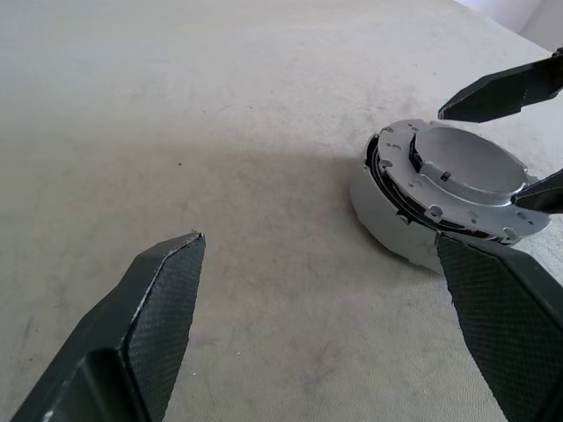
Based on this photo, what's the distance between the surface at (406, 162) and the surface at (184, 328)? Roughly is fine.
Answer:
14 centimeters
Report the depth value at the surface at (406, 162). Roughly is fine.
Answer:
18 centimeters
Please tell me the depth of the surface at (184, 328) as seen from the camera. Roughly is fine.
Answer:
8 centimeters
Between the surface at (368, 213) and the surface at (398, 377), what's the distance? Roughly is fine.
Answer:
8 centimeters
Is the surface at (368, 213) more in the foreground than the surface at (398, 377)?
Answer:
No
